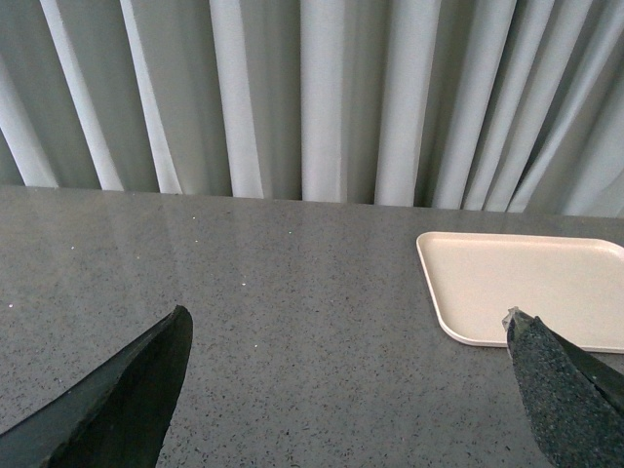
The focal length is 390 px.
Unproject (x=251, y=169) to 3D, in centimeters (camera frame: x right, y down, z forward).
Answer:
(-10.3, -12.1, 67.1)

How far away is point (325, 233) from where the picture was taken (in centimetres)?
60.6

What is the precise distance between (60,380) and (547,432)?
0.413 m

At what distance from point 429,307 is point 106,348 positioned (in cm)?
35.7

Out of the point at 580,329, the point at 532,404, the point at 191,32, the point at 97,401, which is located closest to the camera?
the point at 97,401

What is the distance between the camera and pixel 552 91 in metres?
0.550

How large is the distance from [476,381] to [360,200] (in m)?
0.414

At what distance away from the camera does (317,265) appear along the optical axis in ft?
1.731

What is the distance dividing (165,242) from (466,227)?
1.542 ft

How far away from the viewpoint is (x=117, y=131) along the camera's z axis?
672 millimetres

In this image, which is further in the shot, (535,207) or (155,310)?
(535,207)

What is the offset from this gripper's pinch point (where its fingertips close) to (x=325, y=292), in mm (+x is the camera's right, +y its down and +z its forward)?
(9, 44, 376)

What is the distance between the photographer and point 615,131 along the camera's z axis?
580mm

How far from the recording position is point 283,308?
452mm

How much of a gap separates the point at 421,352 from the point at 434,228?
10.74 inches

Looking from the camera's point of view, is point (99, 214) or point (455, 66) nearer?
point (455, 66)

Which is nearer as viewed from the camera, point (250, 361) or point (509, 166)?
point (250, 361)

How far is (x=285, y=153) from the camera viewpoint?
68.5 cm

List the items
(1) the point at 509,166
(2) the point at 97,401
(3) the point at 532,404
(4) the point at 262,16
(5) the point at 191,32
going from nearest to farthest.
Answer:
(2) the point at 97,401 < (3) the point at 532,404 < (4) the point at 262,16 < (5) the point at 191,32 < (1) the point at 509,166

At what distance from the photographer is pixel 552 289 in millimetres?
491

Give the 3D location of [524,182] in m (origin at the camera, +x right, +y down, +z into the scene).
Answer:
(0.359, -0.096, 0.650)

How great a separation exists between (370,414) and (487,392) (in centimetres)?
11.4

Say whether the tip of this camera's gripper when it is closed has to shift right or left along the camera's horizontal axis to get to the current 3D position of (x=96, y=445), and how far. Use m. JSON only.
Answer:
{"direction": "left", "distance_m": 0.044}

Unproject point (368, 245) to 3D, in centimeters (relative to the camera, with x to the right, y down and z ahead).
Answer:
(8.5, 0.8, 57.8)

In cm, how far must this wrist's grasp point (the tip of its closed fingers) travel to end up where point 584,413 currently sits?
5.3

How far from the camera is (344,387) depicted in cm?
36.0

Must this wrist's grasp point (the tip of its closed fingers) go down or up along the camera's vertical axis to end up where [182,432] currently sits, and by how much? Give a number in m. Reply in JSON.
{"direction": "down", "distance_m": 0.139}
